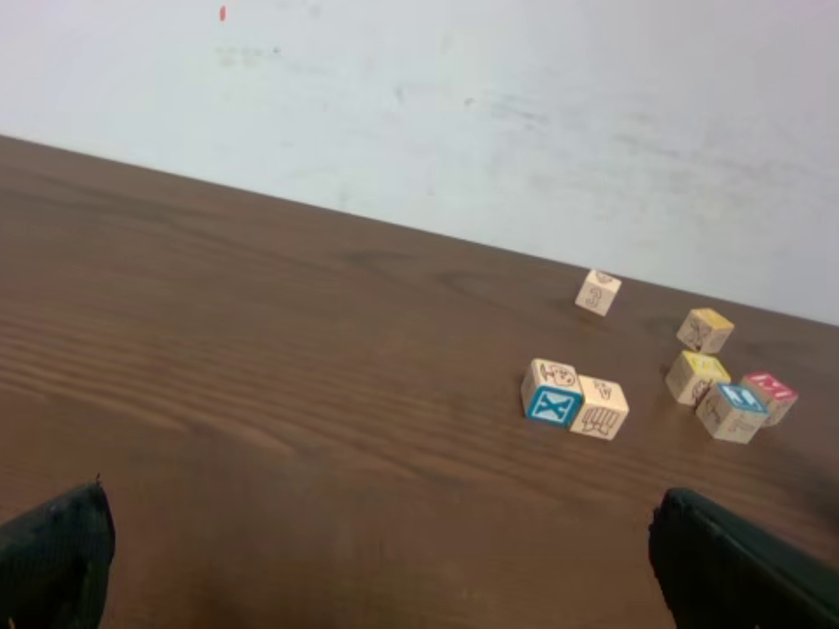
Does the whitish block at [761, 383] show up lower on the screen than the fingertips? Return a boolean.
false
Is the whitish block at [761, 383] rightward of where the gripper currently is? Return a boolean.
true
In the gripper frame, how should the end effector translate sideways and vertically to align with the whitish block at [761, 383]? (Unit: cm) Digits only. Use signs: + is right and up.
[29.0, -16.5]
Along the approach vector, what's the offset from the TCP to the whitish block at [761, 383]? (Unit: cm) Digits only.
29.7
